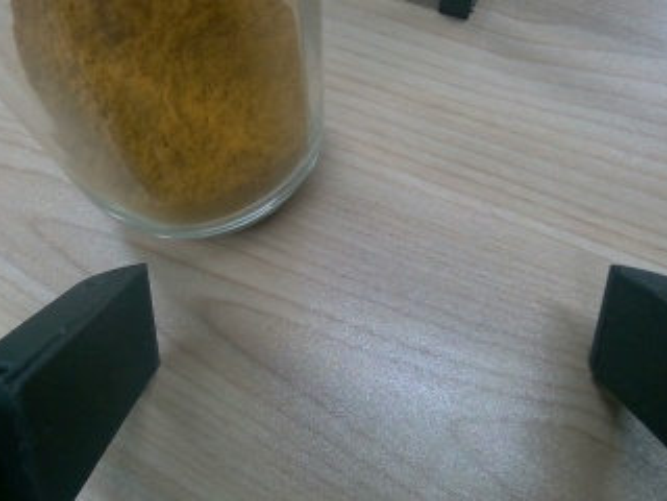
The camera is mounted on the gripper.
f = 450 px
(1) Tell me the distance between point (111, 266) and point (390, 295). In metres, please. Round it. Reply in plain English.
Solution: They're about 0.04 m apart.
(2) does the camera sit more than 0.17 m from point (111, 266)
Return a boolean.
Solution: false
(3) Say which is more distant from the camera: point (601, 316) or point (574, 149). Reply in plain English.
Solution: Point (574, 149) is further away.
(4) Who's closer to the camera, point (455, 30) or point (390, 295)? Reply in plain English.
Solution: Point (390, 295), I think.
